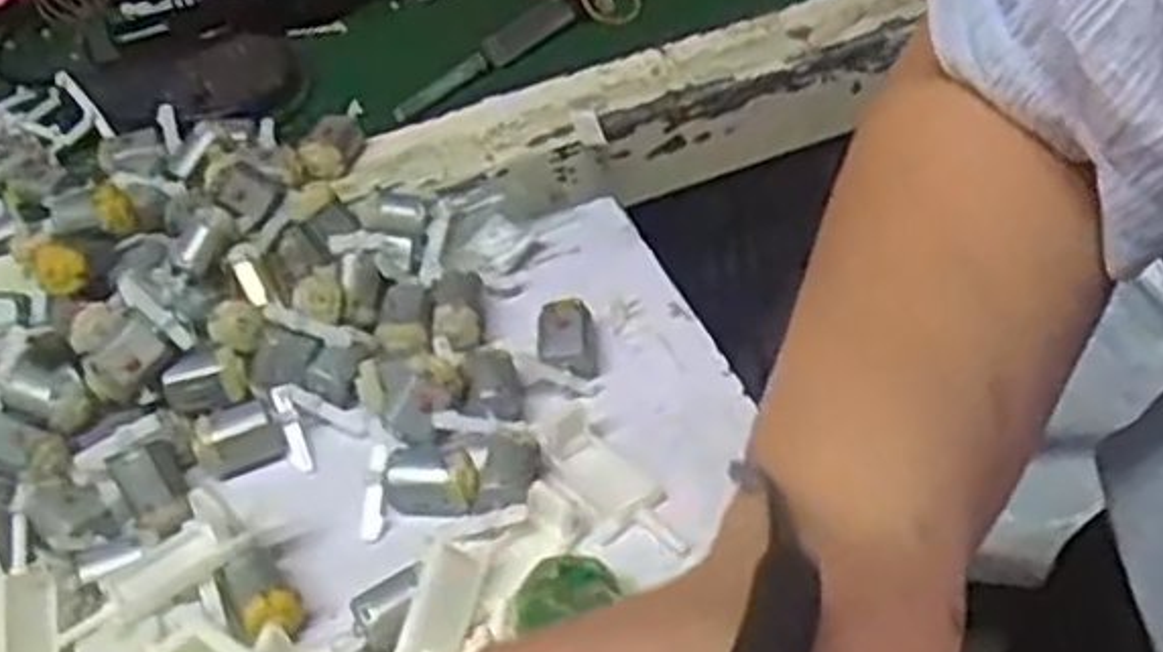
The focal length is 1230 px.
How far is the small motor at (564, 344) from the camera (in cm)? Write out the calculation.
Edge pixels: (575, 298), (575, 375)
True size ≈ 2.7 cm
Size in pixels = 375 − 298 = 77 px
Depth = focal length × true size ÷ size in pixels = 1230 × 2.7 ÷ 77 = 43.1 cm
